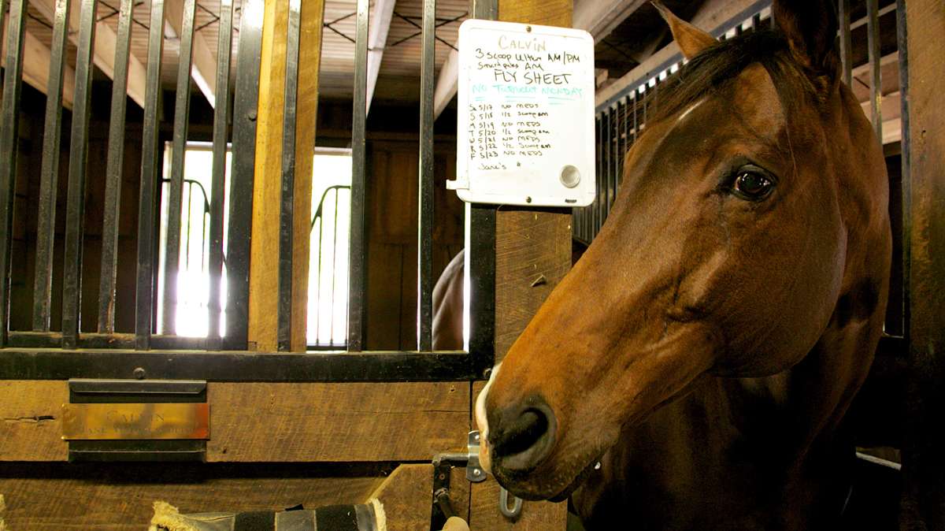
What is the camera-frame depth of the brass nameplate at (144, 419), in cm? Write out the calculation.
Edge pixels: (61, 421), (210, 421)
Real size parallel to the image plane ≈ 23.5 cm
Size in pixels = 210 - 61 = 149 px
Focal length ≈ 610 px
Depth = focal length × real size / size in pixels = 610 × 23.5 / 149 = 96.2 cm
